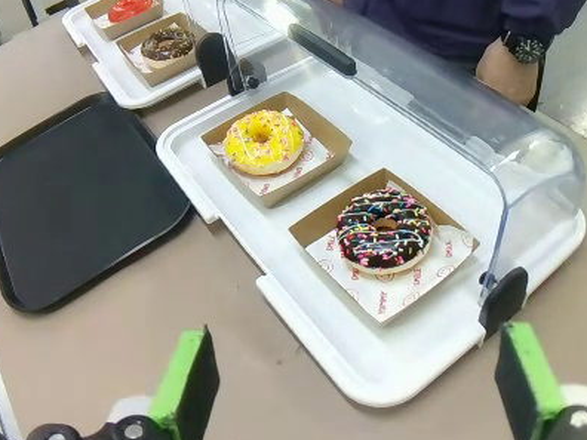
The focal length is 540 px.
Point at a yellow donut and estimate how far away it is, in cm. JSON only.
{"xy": [264, 140], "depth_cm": 63.5}
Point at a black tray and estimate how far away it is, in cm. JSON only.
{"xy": [79, 194], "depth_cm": 64.3}
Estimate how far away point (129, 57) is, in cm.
83.8
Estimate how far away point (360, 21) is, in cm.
52.4
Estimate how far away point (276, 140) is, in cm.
61.8
